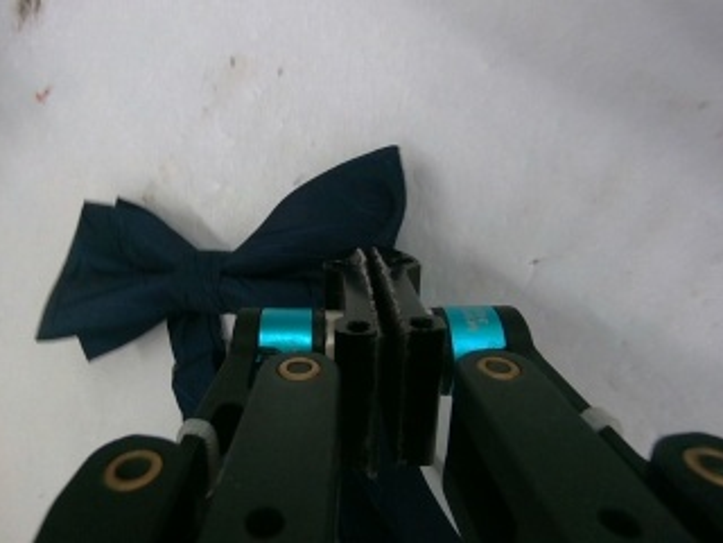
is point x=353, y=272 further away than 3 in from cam Yep
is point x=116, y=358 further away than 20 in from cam Nope
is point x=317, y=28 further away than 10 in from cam Nope
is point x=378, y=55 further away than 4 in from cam Yep
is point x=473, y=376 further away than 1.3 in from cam Yep
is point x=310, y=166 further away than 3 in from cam Yep
